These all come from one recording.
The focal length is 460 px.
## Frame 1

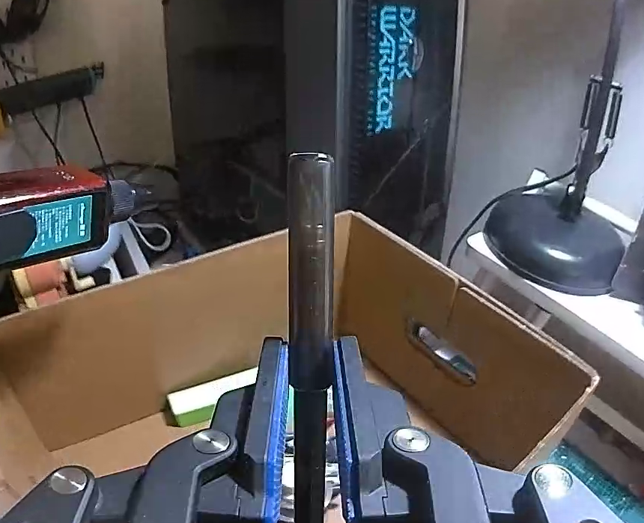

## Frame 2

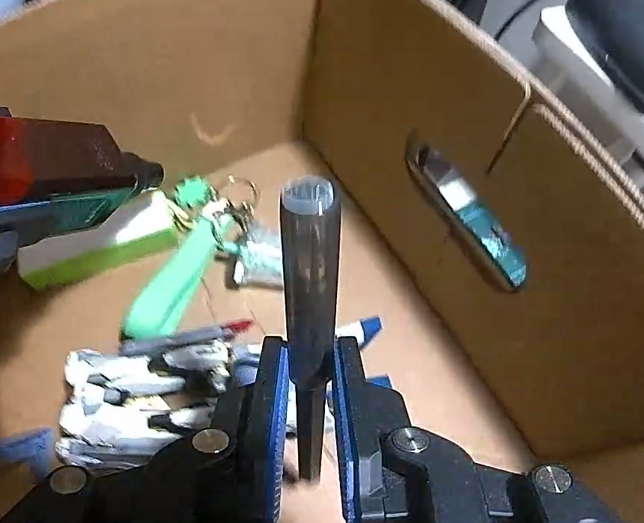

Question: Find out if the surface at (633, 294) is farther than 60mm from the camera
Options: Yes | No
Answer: Yes

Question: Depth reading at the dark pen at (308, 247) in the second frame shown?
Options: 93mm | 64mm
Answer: 93mm

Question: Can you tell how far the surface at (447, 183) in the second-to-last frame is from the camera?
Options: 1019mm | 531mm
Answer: 531mm

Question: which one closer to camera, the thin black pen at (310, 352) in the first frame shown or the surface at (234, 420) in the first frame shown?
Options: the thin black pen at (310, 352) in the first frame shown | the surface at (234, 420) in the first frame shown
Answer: the surface at (234, 420) in the first frame shown

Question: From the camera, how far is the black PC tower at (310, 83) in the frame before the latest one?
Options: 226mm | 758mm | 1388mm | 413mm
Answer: 413mm

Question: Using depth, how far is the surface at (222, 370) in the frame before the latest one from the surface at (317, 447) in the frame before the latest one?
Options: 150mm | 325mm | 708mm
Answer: 325mm

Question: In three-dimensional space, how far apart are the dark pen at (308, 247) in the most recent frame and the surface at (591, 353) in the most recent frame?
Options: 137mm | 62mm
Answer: 137mm

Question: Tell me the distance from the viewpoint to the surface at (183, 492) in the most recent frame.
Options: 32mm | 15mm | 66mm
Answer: 66mm

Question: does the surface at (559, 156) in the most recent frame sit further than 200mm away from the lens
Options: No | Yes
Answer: No

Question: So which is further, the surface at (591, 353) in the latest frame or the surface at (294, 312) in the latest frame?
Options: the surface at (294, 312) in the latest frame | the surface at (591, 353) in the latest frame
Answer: the surface at (591, 353) in the latest frame

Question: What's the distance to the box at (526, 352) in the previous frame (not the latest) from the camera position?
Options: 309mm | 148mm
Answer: 309mm

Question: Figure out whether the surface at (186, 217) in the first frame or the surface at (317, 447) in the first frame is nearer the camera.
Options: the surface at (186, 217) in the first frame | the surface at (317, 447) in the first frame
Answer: the surface at (317, 447) in the first frame

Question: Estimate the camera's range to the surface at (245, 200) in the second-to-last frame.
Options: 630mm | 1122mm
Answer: 630mm

